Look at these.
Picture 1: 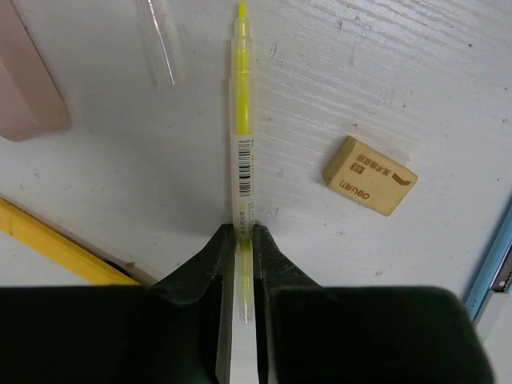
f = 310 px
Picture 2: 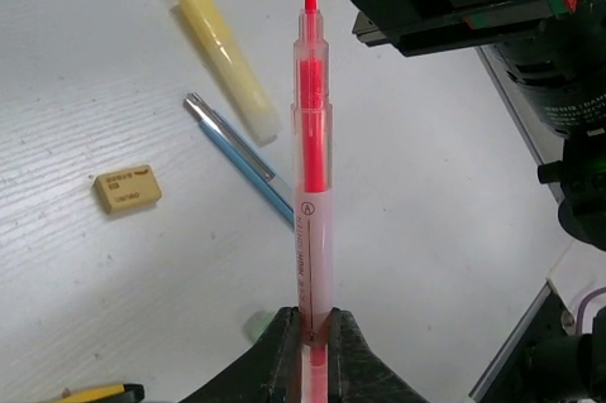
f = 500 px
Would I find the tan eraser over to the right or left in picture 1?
right
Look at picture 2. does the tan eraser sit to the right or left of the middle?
left
